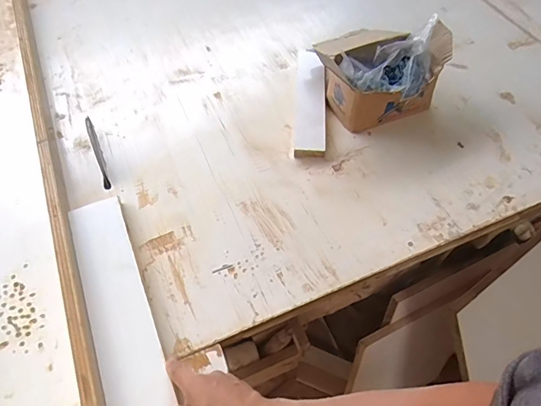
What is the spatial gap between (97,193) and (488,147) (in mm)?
631

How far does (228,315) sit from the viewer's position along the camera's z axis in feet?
1.749

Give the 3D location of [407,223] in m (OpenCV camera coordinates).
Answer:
(0.197, 0.030, 0.605)

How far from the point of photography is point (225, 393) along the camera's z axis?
0.406m

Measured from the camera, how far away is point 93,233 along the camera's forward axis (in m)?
0.579

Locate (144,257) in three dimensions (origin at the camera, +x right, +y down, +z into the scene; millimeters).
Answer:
(-174, 76, 580)

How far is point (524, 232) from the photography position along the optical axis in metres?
0.733

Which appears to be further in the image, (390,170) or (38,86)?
(38,86)

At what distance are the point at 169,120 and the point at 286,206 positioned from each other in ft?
0.896

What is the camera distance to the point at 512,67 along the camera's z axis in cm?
79.9

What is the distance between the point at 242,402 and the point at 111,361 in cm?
18.3

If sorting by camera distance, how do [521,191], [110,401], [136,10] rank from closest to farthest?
[110,401]
[521,191]
[136,10]

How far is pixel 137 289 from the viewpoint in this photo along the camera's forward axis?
0.537 m

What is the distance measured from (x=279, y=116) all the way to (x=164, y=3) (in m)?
0.455

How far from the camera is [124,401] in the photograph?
460 millimetres

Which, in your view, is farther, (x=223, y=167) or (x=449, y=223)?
(x=223, y=167)

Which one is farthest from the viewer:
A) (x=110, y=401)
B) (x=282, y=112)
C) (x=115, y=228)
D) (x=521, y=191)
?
(x=282, y=112)

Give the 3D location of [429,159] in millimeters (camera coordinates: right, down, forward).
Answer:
(258, -71, 677)

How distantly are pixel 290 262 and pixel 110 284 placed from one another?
0.238 metres

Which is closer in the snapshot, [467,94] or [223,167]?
[223,167]

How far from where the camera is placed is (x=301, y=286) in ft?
1.813

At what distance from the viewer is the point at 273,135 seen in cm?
70.7

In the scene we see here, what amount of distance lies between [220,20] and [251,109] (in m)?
0.288
